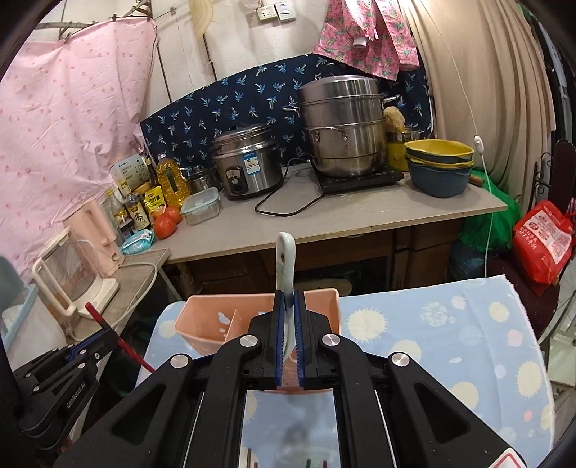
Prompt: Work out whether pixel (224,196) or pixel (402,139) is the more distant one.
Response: pixel (224,196)

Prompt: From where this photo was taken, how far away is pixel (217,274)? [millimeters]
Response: ~784 millimeters

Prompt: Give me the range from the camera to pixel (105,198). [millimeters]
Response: ~724 millimeters

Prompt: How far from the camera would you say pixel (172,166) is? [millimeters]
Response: ~788 millimeters

